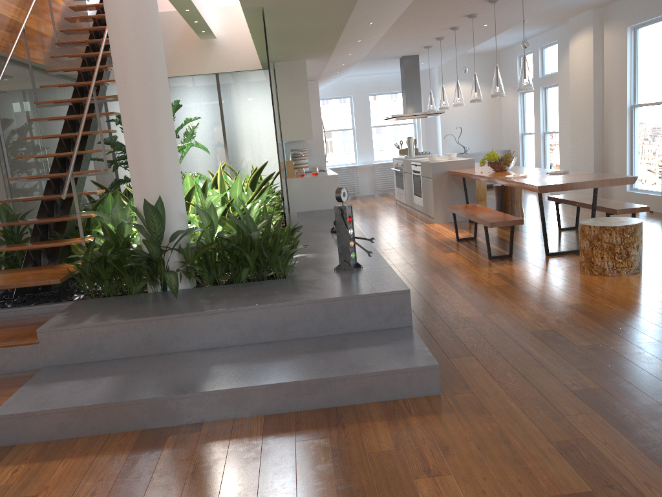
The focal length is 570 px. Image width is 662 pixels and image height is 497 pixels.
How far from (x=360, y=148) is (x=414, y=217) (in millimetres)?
4194

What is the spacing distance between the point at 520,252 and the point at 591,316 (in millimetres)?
2056

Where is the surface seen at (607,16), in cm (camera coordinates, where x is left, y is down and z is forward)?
(-377, -317, 783)

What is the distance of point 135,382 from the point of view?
9.36 ft

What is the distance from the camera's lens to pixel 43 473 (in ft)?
7.81

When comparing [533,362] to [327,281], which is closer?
[533,362]

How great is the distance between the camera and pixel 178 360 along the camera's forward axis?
10.2 feet

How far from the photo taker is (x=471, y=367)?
304 centimetres

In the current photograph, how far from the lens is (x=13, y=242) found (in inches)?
182

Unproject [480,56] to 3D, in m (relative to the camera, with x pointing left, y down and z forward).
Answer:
(-3.06, -3.93, 11.77)

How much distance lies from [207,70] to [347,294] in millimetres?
5390

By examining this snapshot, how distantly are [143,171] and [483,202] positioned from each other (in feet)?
23.2

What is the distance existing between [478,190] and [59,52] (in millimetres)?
6598

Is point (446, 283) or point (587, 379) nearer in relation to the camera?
point (587, 379)

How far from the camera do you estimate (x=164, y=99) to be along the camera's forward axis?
368 cm

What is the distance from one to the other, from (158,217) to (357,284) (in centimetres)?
131

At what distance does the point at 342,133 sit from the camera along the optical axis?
1248 cm

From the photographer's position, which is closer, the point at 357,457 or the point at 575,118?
the point at 357,457

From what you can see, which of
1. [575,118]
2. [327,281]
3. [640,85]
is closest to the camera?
[327,281]

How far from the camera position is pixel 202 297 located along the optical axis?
3533 millimetres

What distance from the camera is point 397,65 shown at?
35.3 ft

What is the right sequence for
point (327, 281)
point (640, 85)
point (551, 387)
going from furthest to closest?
point (640, 85), point (327, 281), point (551, 387)

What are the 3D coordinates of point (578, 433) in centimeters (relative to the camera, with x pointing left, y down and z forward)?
(-100, 74, 230)
